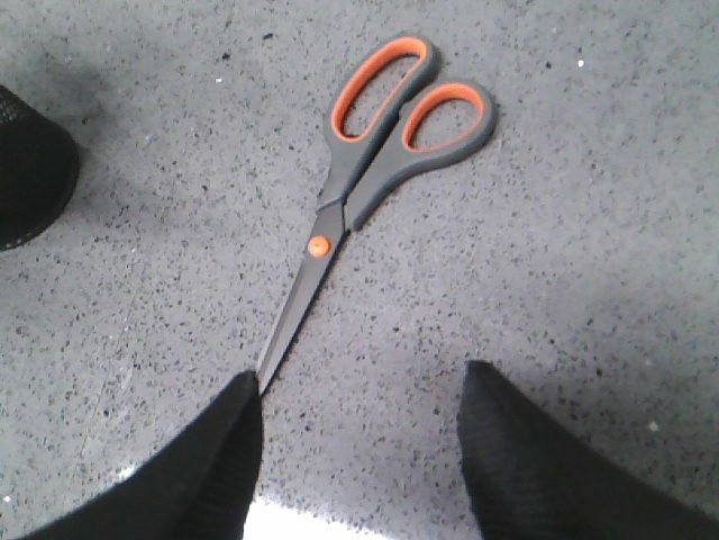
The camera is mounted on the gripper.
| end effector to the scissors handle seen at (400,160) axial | 6.4 in. |
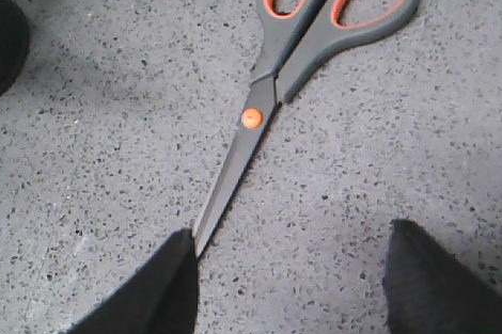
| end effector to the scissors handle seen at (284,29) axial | 6.8 in. |
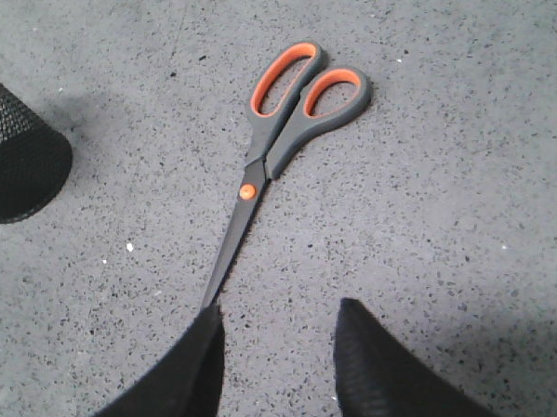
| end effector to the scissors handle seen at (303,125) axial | 7.7 in. |
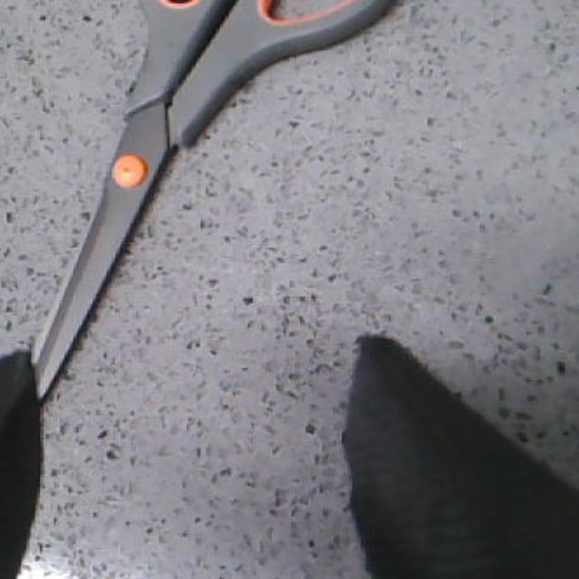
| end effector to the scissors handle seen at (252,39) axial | 6.5 in. |
